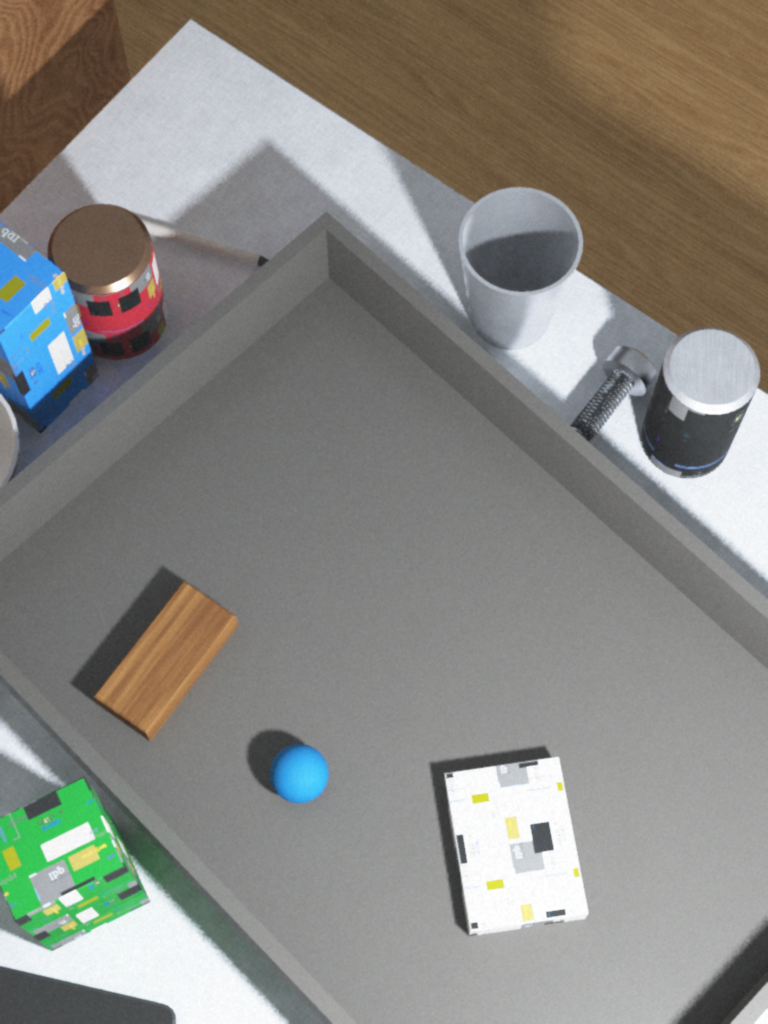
lens-to-pen seen at (205, 244) distance (meters): 1.37
camera range to the bolt seen at (615, 389) (meters): 1.30
the cup seen at (517, 259) range from camera (meters): 1.34
range to the can seen at (699, 402) (meters): 1.19
the point at (531, 974) z distance from camera (meters): 1.17
